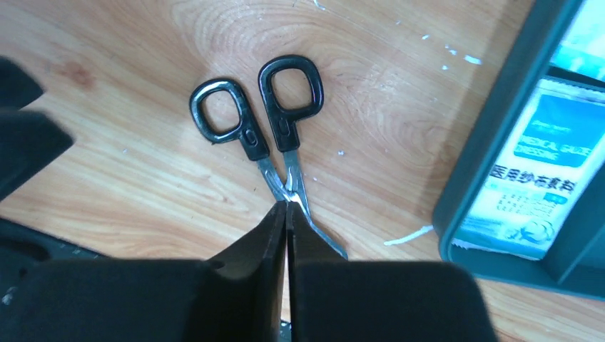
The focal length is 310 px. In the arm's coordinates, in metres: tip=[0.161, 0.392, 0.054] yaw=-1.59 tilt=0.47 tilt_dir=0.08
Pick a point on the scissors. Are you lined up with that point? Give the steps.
Scissors: at (246, 132)
Where the gripper would land: (292, 181)
Gap right in the image ~ -0.024 m
Gap up in the image ~ 0.031 m
Image right, in the arm's axes = (cos(yaw), sin(yaw)) = (cos(-1.59), sin(-1.59)) = (-0.019, -1.000)
Image up, in the arm's axes = (-sin(yaw), cos(yaw)) = (1.000, -0.019)
Move = gap right * image right + gap up * image up = -0.024 * (-0.019, -1.000) + 0.031 * (1.000, -0.019) = (0.031, 0.023) m
Target = tip + move = (0.161, 0.392) + (0.031, 0.023) = (0.192, 0.415) m
Length of the move = sqrt(0.031**2 + 0.023**2) = 0.039 m
Lined up (within 0.02 m)? 0.039 >= 0.02, so no
